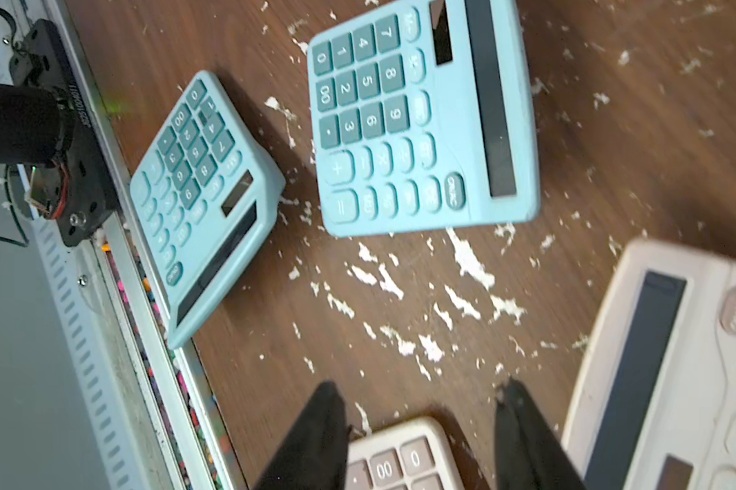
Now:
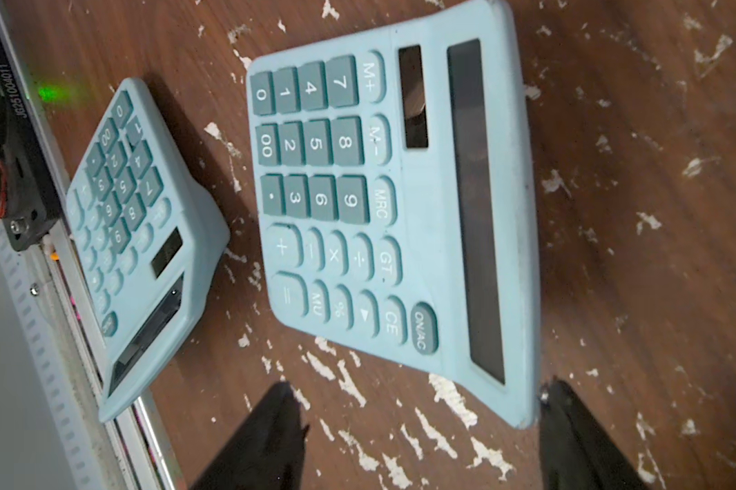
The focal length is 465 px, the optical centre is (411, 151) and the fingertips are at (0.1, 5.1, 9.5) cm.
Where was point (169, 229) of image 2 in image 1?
[240, 173]
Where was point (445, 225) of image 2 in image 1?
[467, 109]
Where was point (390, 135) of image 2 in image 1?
[424, 60]
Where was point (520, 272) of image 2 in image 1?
[524, 122]
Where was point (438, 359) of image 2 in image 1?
[466, 210]
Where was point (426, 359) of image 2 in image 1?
[457, 214]
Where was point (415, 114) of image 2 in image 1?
[442, 41]
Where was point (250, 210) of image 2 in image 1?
[304, 158]
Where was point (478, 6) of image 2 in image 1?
out of view
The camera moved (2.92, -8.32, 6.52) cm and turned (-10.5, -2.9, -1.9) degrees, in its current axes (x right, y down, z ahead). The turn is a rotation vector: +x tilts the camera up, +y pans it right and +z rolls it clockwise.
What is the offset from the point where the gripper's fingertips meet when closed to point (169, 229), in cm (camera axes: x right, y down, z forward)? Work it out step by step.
In image 1: (240, 173)
Lens distortion: small
With the camera's turn undone = (240, 173) rotated by (10.5, 2.9, 1.9) degrees = (266, 82)
Disparity in y = 82 - 229 = -147 px
Pixels from centre = 82 - 151 = -69 px
Depth = (focal length * move down - pixels from centre * move ahead) / disparity = (465 * (-8.32) - (-69) * 6.52) / (-147) = (-3868.8 - (-449.88)) / (-147) = -3418.92 / (-147) = 23.3 cm
Right of the camera: about -12.2 cm
Down from the camera: about 3.7 cm
From the fingertips = (right, down, depth) - fingertips = (-12.2, 3.7, 23.3) - (0.1, 5.1, 9.5) = (-12.3, -1.4, 13.8) cm
Is that point where the fingertips would close? no
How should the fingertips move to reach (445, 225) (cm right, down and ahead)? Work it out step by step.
In image 1: (467, 109)
Lens distortion: small
With the camera's turn undone = (467, 109) rotated by (10.5, 2.9, 1.9) degrees = (496, 22)
Disparity in y = 22 - 225 = -203 px
Pixels from centre = 22 - 151 = -129 px
Depth = (focal length * move down - pixels from centre * move ahead) / disparity = (465 * (-8.32) - (-129) * 6.52) / (-203) = (-3868.8 - (-841.08)) / (-203) = -3027.72 / (-203) = 14.9 cm
Right of the camera: about 1.1 cm
Down from the camera: about 2.2 cm
From the fingertips = (right, down, depth) - fingertips = (1.1, 2.2, 14.9) - (0.1, 5.1, 9.5) = (1.0, -2.9, 5.4) cm
Is that point where the fingertips would close? no
